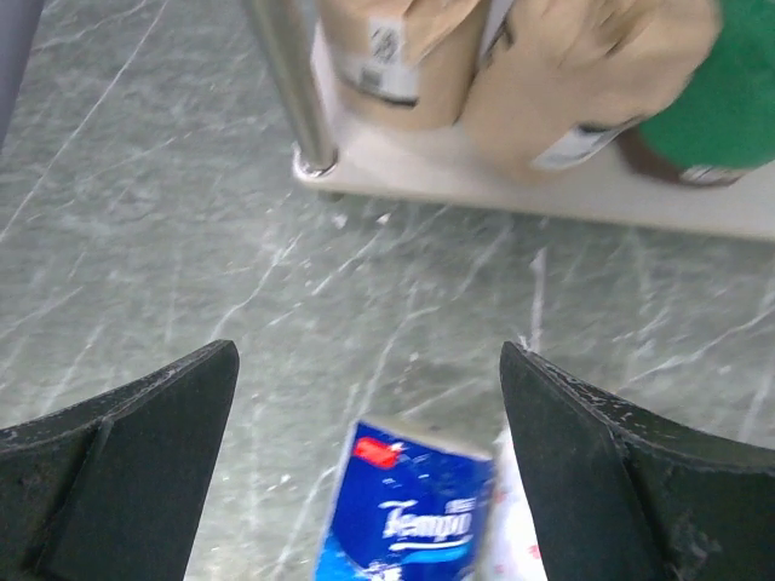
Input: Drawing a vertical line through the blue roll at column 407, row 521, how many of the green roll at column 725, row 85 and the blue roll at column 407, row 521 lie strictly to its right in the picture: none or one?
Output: One.
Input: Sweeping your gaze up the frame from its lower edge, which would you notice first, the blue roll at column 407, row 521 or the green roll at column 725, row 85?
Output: The blue roll.
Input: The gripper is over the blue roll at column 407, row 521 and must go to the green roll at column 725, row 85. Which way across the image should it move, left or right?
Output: Right.
